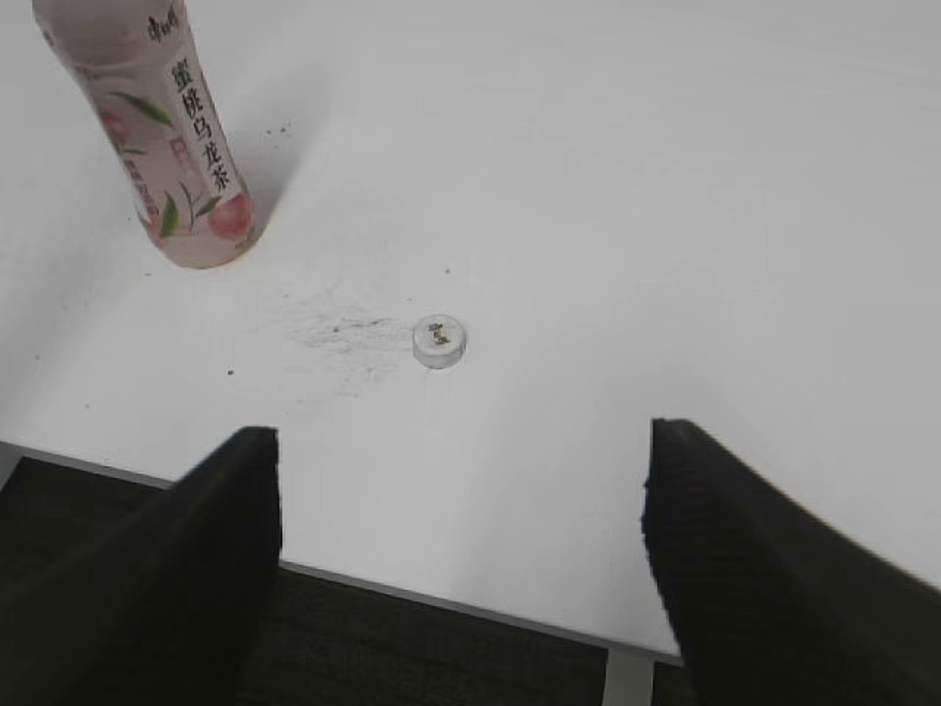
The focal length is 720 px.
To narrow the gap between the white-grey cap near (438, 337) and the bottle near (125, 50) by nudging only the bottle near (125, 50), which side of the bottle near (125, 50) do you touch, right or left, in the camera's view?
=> left
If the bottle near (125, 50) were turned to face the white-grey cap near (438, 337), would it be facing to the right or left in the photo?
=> right
